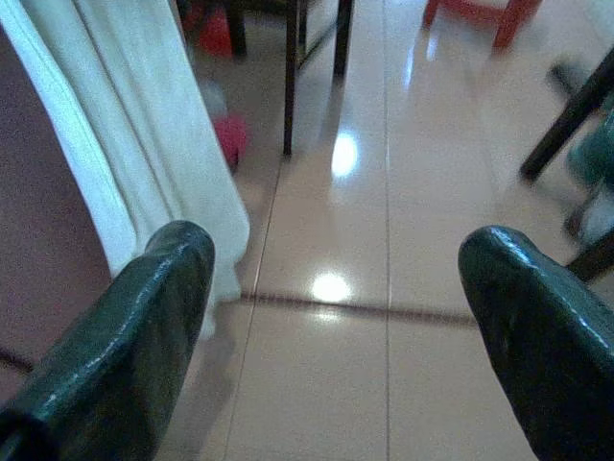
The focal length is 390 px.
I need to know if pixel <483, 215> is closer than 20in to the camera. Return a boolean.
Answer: false
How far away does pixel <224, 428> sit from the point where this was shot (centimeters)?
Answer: 71.5cm
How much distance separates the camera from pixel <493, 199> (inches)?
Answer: 38.2in
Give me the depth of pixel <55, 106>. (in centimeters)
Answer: 26.4cm
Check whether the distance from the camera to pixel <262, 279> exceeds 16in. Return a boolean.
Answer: true
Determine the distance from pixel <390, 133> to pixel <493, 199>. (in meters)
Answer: 0.328m
